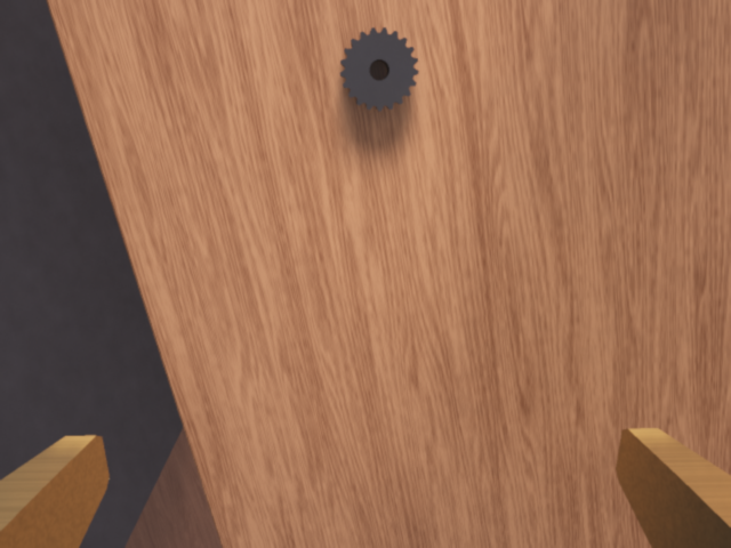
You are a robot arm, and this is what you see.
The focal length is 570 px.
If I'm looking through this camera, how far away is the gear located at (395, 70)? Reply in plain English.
33.0 cm.

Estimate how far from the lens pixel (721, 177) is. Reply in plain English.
37.7 cm from the camera.

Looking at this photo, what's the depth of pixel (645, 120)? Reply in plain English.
Close to 36.4 cm.

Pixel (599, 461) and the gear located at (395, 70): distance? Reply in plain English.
Somewhere around 33.1 cm.

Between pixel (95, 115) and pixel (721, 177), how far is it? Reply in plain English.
That's roughly 40.5 cm.

